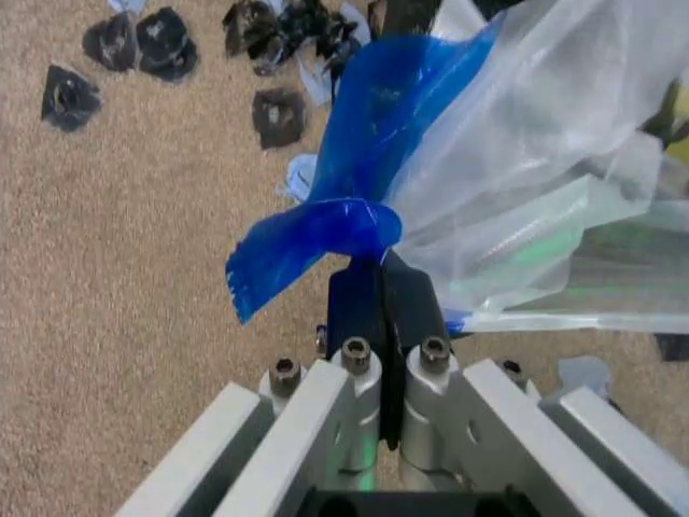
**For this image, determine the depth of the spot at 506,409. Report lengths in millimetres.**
In this image, the depth of the spot at 506,409 is roughly 69 mm.

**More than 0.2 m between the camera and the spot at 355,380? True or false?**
False

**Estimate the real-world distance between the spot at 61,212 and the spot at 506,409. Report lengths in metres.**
Measured point to point, the spot at 61,212 and the spot at 506,409 are 0.419 m apart.

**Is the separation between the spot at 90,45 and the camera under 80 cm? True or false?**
True

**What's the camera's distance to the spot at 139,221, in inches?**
The spot at 139,221 appears at a camera distance of 14.0 in.

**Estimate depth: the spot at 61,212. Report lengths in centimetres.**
From the lens, the spot at 61,212 is about 34.4 cm away.

